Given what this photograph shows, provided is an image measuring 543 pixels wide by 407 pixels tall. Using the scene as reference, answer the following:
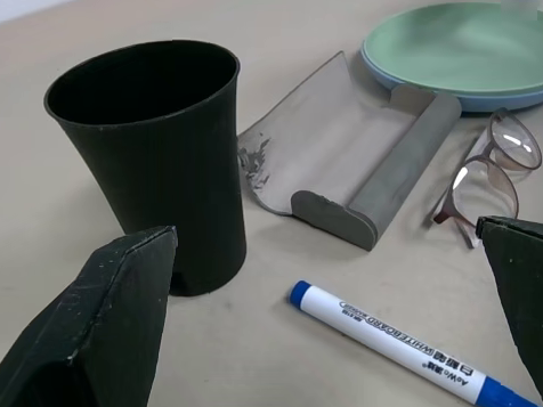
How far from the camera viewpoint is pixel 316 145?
31.8 cm

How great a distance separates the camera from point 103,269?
7.5cm

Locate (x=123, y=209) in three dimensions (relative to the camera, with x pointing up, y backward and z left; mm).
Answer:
(-2, -201, 65)

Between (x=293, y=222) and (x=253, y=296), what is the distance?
0.06m

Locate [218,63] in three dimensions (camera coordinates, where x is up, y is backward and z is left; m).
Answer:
(0.067, -0.211, 0.025)

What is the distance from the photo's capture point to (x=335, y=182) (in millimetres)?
297

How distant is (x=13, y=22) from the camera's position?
23.53 inches

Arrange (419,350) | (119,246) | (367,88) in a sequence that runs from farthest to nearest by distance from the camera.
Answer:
(367,88)
(419,350)
(119,246)

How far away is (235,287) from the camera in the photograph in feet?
0.79

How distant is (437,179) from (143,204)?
0.626 feet

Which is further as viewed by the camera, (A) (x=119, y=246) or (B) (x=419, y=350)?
(B) (x=419, y=350)

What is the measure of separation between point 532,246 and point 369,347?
0.447 ft

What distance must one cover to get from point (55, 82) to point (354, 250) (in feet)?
0.56

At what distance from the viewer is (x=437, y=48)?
0.43 metres

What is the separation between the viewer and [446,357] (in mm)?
191

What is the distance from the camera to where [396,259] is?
246 mm

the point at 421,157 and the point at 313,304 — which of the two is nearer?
the point at 313,304

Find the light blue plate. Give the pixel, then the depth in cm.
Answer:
(464, 99), 32.9 cm
